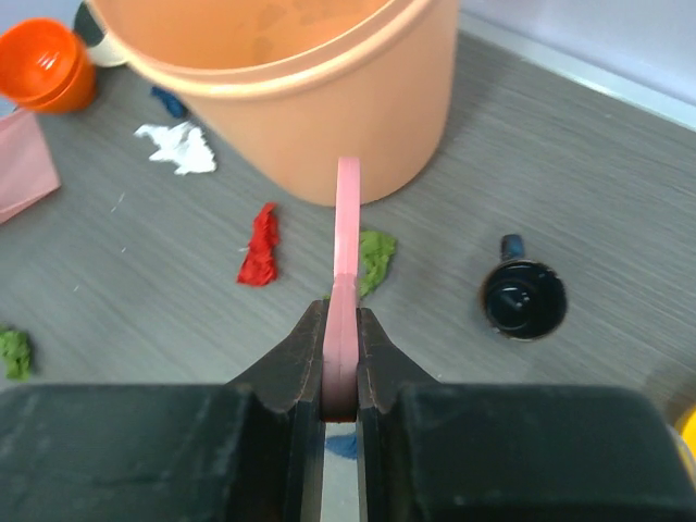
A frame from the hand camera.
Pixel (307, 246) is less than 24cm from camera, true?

No

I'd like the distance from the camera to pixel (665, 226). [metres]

Somewhere near 0.378m.

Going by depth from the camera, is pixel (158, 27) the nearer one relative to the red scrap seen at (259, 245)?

Yes

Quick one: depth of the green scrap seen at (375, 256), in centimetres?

The camera is 41.7cm from the green scrap seen at (375, 256).

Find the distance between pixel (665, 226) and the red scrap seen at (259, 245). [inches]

I'd say 15.0in.

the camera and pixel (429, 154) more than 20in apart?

No

